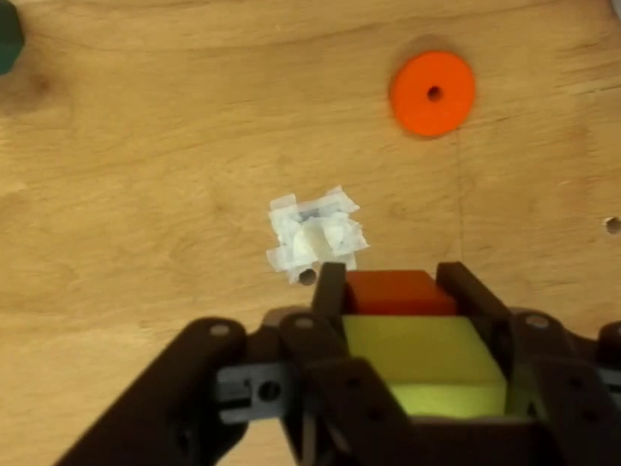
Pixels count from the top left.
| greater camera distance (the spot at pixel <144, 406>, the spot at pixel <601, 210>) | The spot at pixel <601, 210>. |
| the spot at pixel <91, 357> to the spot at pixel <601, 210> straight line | 0.272 m. |
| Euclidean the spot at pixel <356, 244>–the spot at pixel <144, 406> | 0.188 m. |
